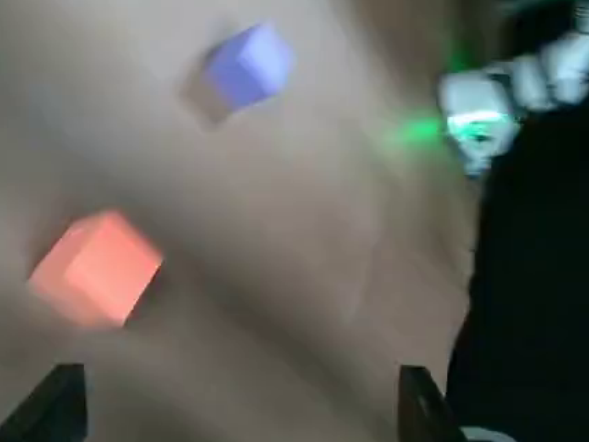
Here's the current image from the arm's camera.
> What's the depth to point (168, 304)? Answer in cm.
~51.0 centimetres
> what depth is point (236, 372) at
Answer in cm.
~56.3 centimetres
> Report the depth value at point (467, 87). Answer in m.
~1.068 metres
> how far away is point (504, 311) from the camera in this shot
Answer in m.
~0.976 metres
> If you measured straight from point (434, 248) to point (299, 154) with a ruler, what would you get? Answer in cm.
~38.4 centimetres
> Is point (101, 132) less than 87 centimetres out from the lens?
yes
